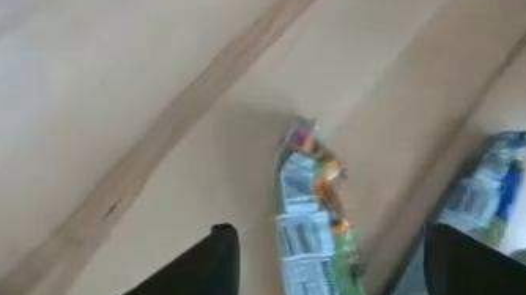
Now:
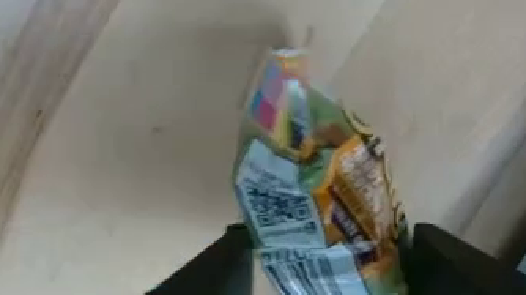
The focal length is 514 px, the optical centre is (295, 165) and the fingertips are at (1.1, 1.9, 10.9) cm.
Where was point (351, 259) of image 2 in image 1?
[328, 222]
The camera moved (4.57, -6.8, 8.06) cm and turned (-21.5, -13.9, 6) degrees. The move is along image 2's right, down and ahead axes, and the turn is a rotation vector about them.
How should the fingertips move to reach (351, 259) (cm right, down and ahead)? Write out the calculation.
Same point in image 1: (328, 222)
Lens distortion: small
Without the rotation = (328, 222) rotated by (21.5, 13.9, -6) degrees = (458, 12)
Parallax in y = 12 − 259 = -247 px
Pixels from centre = 12 − 165 = -153 px
Depth = (focal length × move down − pixels from centre × move ahead) ÷ parallax = (514 × (-6.8) − (-153) × 8.06) ÷ (-247) = (-3495.2 − (-1233.18)) ÷ (-247) = -2262.02 ÷ (-247) = 9.2 cm
Right of the camera = (x − centre x) × depth ÷ focal length = (351 − 295) × 9.2 ÷ 514 = 1.0 cm
Down from the camera = (y − centre y) × depth ÷ focal length = (259 − 165) × 9.2 ÷ 514 = 1.7 cm
From the fingertips = (right, down, depth) − fingertips = (1.0, 1.7, 9.2) − (1.1, 1.9, 10.9) = (-0.1, -0.2, -1.7) cm
Between the fingers? yes
